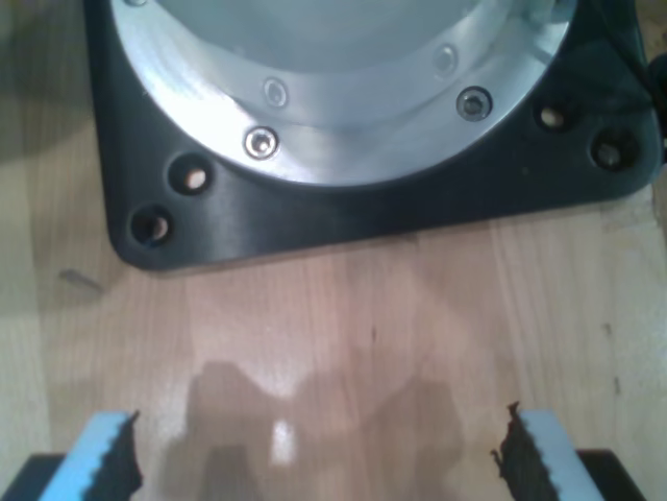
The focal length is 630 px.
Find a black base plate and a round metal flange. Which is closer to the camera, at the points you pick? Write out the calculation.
Black base plate: at (526, 167), depth ≈ 16.1 cm
Round metal flange: at (357, 89), depth ≈ 11.2 cm
Compare the depths: 11.2 < 16.1
Answer: round metal flange
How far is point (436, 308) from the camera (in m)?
0.17
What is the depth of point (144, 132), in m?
0.17
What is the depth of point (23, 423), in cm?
17.6
